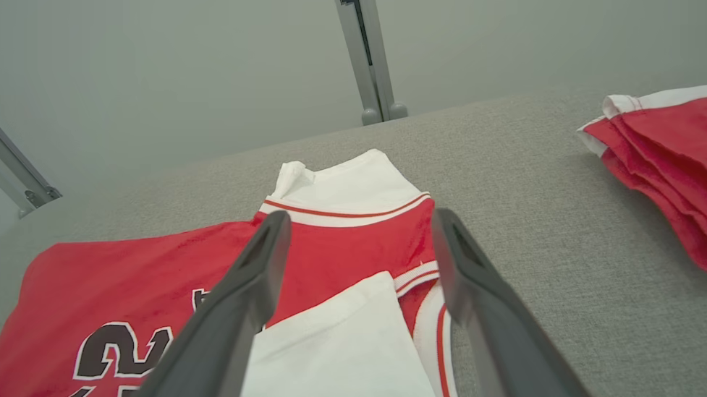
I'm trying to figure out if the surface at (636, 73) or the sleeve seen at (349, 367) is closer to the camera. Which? sleeve seen at (349, 367)
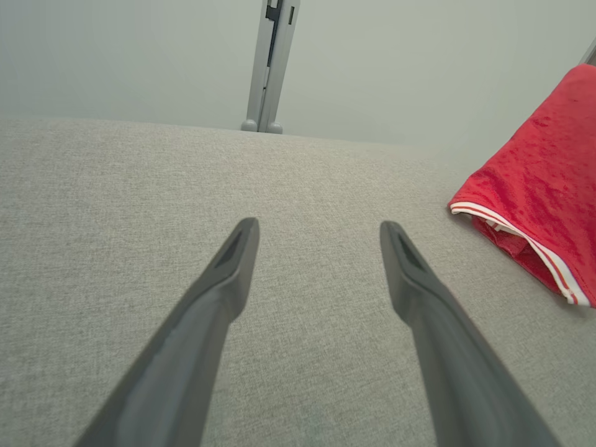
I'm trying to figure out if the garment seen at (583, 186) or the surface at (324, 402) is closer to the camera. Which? surface at (324, 402)
